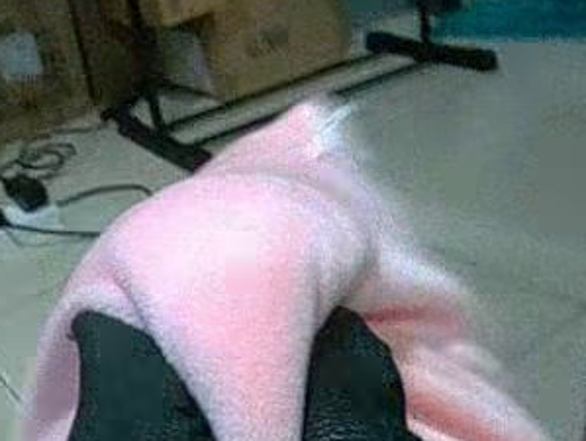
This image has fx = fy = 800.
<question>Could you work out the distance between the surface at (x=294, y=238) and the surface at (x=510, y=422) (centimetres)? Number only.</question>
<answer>5.9</answer>
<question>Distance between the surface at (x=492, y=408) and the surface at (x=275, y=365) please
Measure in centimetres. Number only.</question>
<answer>6.2</answer>
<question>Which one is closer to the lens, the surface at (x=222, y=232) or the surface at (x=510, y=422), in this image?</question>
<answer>surface at (x=222, y=232)</answer>
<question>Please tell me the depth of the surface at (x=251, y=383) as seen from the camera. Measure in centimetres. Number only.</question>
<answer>6.4</answer>
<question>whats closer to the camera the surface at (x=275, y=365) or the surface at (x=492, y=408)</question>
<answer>surface at (x=275, y=365)</answer>
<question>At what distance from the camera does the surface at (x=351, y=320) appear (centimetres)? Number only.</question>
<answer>8.2</answer>
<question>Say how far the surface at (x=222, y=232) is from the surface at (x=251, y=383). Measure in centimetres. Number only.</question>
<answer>1.9</answer>
